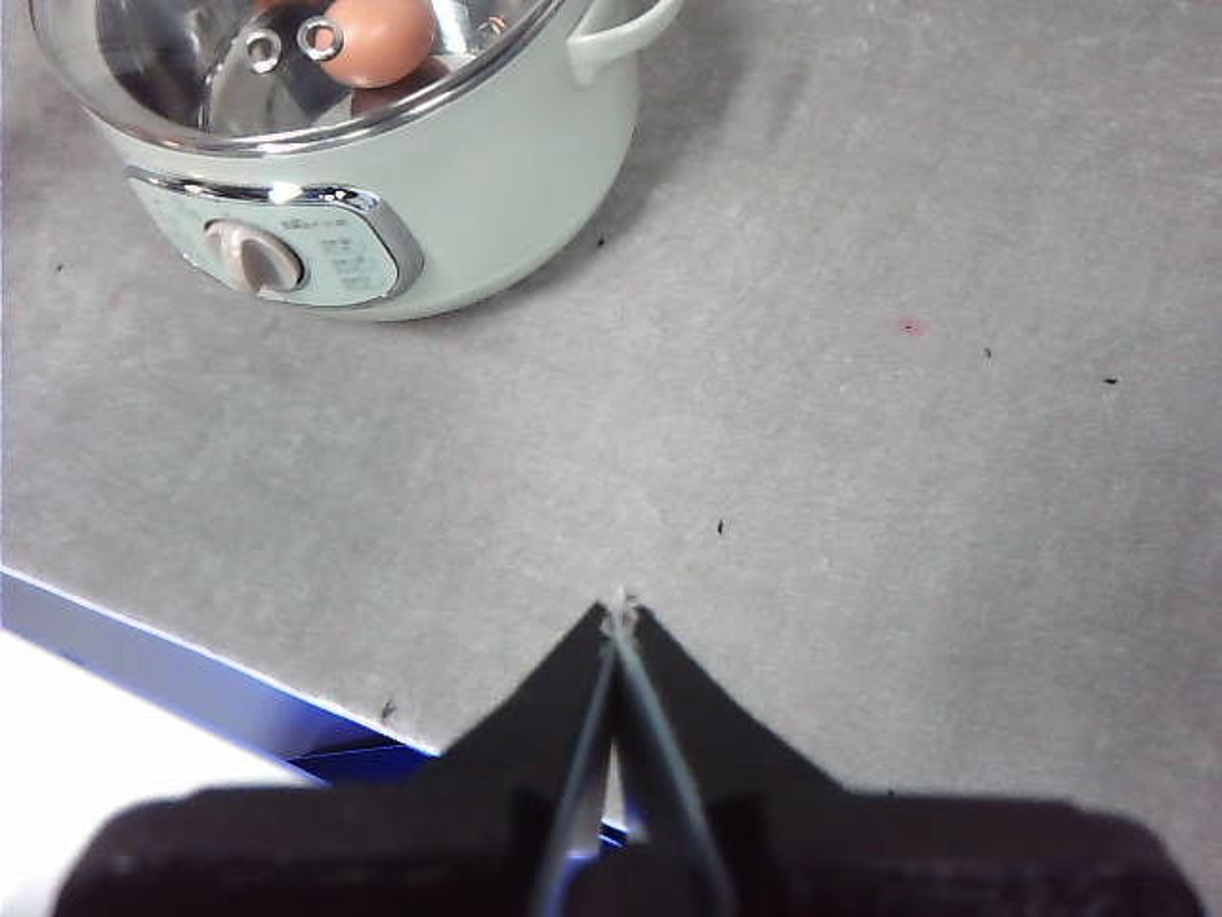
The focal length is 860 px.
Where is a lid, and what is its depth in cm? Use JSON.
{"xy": [235, 77], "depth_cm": 42.0}
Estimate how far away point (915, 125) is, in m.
0.447
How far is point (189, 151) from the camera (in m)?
0.326
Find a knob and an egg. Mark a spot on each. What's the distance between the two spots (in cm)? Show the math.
Knob: pixel (256, 262), depth ≈ 36.2 cm
Egg: pixel (384, 37), depth ≈ 38.2 cm
Difference in the image plane ≈ 11.5 cm
Depth difference = 38.2 − 36.2 = 2.0 cm
Distance = √(difference in the image plane² + depth difference²) = √(11.5² + 2.0²) = 11.7 cm
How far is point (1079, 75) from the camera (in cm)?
44.8
